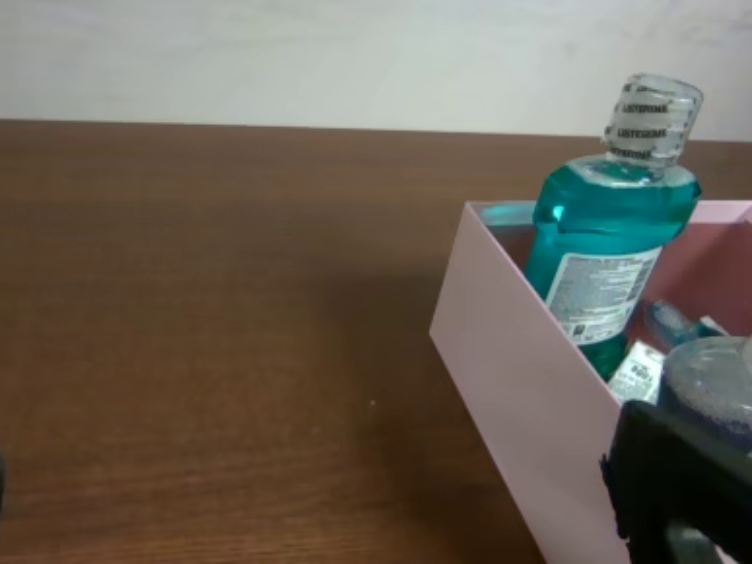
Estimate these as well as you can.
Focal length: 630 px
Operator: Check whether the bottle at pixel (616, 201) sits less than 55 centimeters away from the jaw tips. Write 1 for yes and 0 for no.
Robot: 1
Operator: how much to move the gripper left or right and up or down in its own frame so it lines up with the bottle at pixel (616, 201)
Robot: 13.6 centimeters to the right / 4.5 centimeters down
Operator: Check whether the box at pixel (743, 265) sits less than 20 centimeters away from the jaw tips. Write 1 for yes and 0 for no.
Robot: 0
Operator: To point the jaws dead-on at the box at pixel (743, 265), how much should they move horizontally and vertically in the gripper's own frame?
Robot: 26.3 centimeters to the right / 12.3 centimeters down
